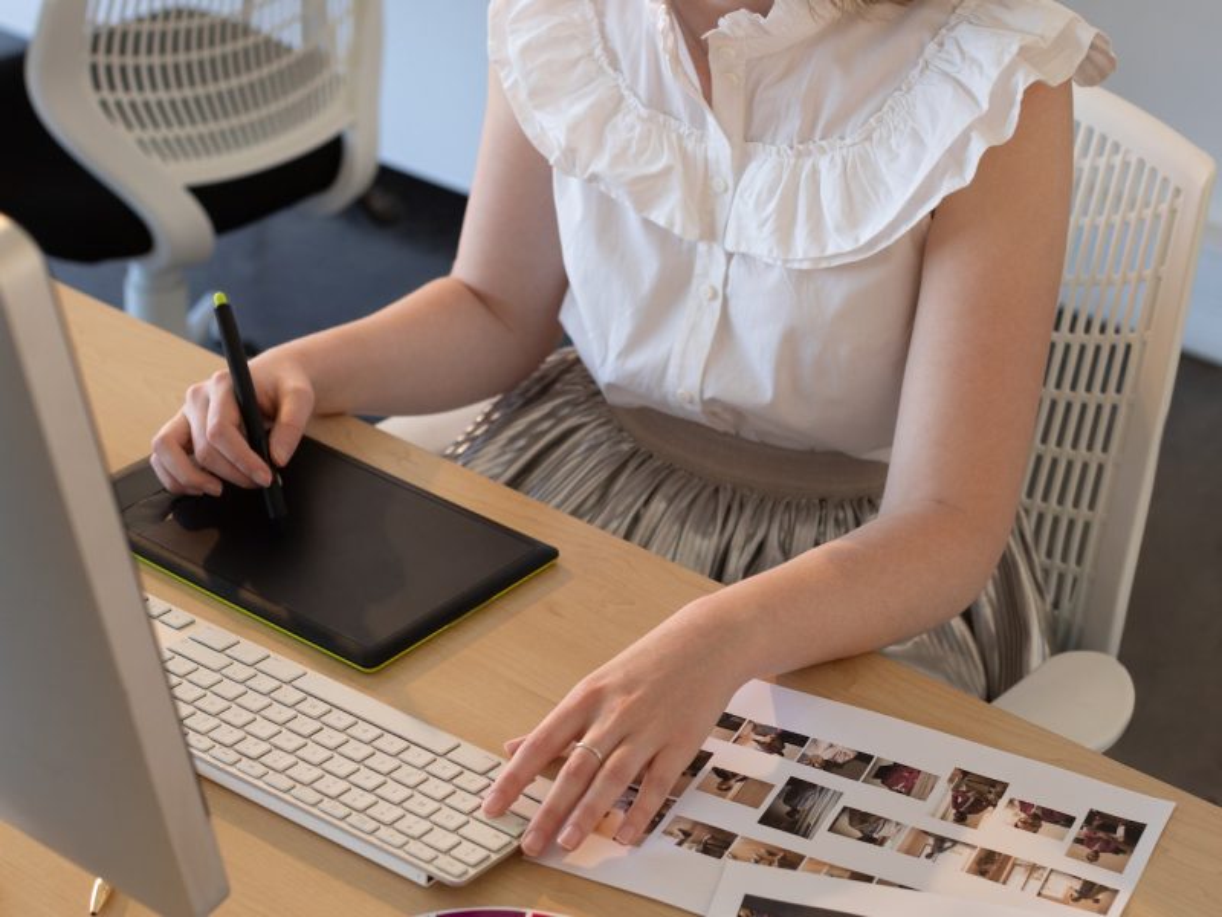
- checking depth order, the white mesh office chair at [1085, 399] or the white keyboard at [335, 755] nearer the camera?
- The white keyboard
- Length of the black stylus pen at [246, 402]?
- Approximately 0.15 metres
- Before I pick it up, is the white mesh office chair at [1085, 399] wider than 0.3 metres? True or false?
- True
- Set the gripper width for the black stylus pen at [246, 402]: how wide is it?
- Approximately 0.01 metres
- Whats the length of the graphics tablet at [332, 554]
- Approximately 0.27 metres
